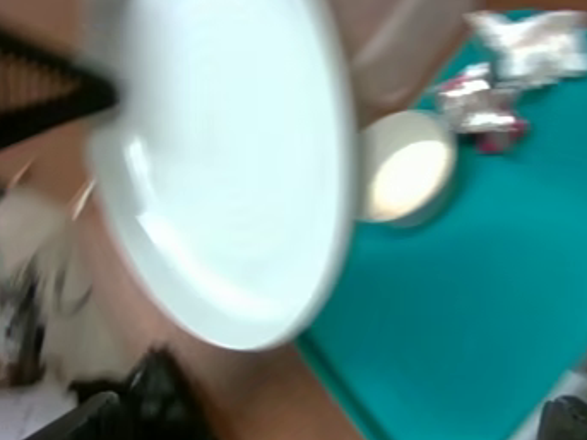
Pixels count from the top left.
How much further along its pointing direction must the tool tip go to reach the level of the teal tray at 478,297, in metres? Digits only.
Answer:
0.344
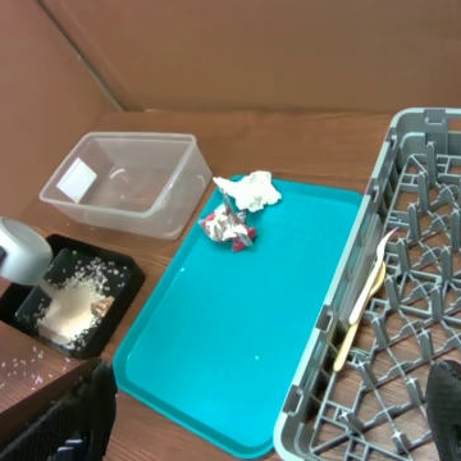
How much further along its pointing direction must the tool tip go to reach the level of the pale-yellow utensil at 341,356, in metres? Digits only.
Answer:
0.320
